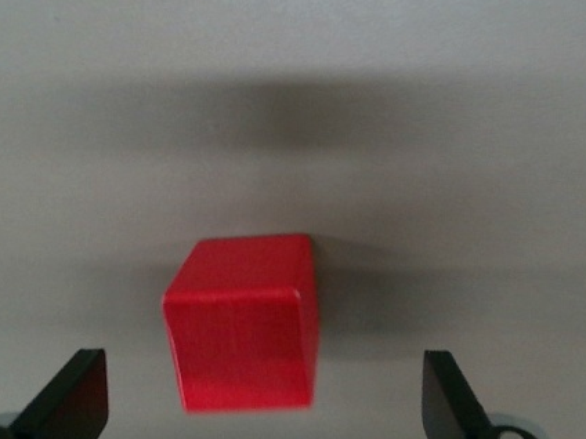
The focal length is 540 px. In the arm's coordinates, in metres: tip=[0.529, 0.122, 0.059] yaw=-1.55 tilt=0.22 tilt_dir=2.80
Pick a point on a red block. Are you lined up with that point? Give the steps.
Red block: pixel (243, 323)
Where the gripper would land: (274, 324)
Error right in the image ≈ -0.011 m
Error up in the image ≈ 0.000 m
Image right, in the arm's axes = (cos(yaw), sin(yaw)) = (cos(-1.55), sin(-1.55)) = (0.021, -1.000)
Image up, in the arm's axes = (-sin(yaw), cos(yaw)) = (1.000, 0.021)
Move = error right · image right + error up · image up = -0.011 · (0.021, -1.000) + 0.000 · (1.000, 0.021) = (0.000, 0.011) m
Target = tip + move = (0.529, 0.122) + (0.000, 0.011) = (0.529, 0.133) m
Length of the move = √(0.000² + 0.011²) = 0.011 m
Lined up (within 0.02 m)? 0.011 < 0.02, so yes
